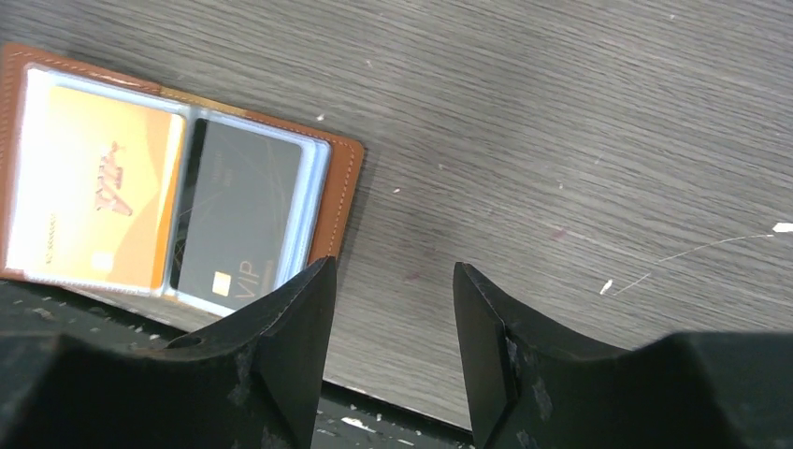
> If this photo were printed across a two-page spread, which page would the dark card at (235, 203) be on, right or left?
left
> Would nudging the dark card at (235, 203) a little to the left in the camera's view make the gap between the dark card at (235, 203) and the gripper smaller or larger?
larger
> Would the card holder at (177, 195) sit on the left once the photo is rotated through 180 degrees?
no
